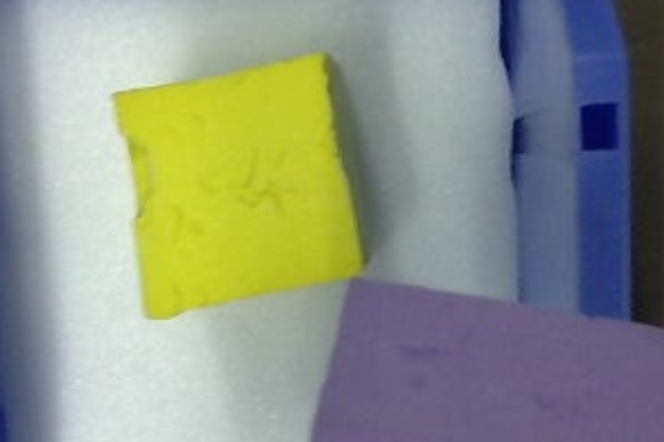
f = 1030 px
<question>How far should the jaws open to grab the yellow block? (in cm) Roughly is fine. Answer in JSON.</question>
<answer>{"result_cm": 5}</answer>
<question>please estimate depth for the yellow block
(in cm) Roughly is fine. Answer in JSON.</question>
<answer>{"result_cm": 27}</answer>
